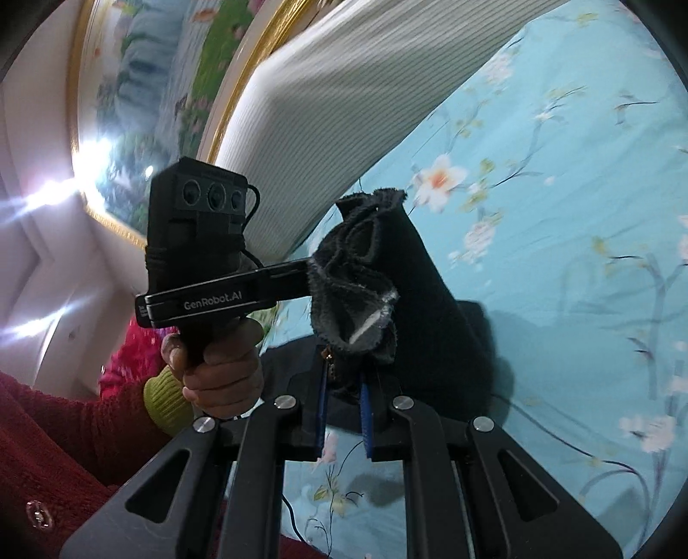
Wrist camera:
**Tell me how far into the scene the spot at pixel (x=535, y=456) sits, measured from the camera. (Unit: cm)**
About 10.0 centimetres.

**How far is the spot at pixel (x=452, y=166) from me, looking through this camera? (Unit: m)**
Its depth is about 0.335 metres.

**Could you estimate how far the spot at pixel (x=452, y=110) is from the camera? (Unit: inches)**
Looks like 13.9 inches.

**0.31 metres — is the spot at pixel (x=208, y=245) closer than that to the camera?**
Yes.

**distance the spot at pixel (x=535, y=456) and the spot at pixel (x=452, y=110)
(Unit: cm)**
They're about 47.9 centimetres apart.

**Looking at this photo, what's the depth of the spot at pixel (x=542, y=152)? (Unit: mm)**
The camera is 187 millimetres from the spot at pixel (x=542, y=152).

